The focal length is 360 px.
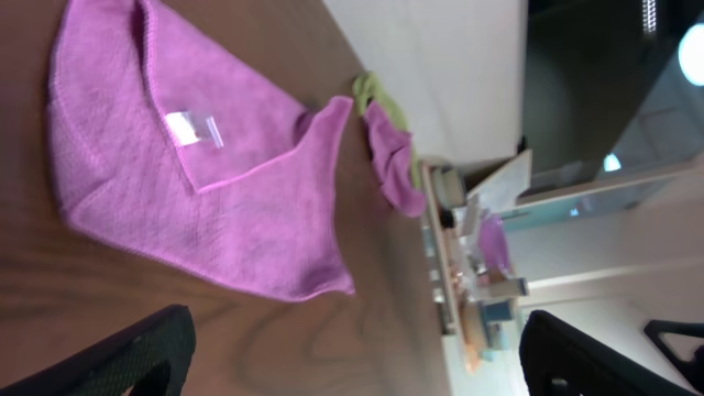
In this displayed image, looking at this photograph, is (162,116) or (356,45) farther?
(356,45)

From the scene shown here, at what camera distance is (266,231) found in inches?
12.18

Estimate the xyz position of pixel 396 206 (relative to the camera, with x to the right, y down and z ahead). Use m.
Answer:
(0.087, 0.015, 0.746)

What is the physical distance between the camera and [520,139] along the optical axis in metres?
1.49

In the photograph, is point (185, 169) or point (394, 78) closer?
point (185, 169)

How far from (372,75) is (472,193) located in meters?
1.10

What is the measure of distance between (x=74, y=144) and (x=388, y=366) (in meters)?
0.49

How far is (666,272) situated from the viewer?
2887 mm

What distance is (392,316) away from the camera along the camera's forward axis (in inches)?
23.82

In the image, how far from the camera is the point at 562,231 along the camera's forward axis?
3225 mm

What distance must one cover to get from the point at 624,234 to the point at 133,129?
373.1cm

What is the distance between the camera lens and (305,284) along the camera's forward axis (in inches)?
13.22

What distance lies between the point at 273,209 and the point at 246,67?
0.448ft

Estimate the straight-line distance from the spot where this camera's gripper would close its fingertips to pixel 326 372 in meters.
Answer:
0.30

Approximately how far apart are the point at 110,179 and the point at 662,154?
2.69 m

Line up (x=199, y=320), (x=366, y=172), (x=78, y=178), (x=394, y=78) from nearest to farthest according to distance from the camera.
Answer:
(x=78, y=178) → (x=199, y=320) → (x=366, y=172) → (x=394, y=78)

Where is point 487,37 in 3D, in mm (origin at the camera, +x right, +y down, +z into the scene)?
(328, -397, 876)

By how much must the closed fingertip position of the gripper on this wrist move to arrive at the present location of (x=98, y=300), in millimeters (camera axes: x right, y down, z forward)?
(-123, 16, 76)

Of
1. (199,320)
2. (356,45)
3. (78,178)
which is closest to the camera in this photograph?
(78,178)

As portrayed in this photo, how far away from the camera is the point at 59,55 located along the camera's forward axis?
0.18 m

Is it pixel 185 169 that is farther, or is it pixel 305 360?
pixel 305 360

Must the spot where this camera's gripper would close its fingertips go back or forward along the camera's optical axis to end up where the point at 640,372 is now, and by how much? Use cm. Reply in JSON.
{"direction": "back", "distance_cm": 3.3}

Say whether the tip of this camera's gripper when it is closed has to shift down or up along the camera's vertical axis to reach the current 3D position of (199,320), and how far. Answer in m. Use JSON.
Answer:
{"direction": "down", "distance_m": 0.043}

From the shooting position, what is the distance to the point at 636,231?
9.777 feet

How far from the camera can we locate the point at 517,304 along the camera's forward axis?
73.15 inches

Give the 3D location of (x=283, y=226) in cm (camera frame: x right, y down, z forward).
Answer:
(-6.7, 2.5, 33.6)
